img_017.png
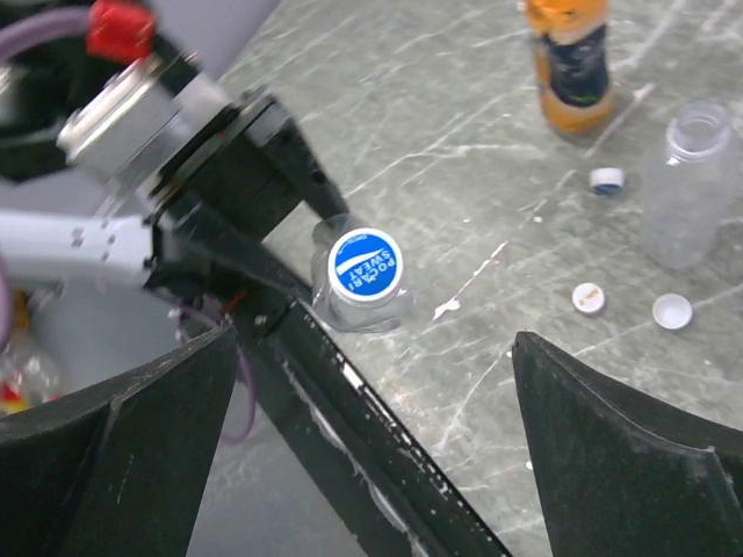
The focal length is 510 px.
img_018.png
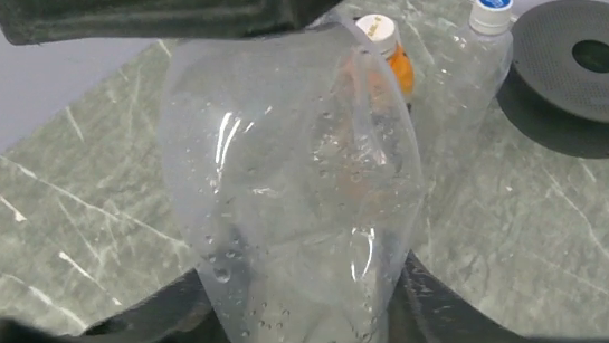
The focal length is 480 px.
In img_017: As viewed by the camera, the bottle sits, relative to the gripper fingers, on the right.
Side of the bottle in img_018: right.
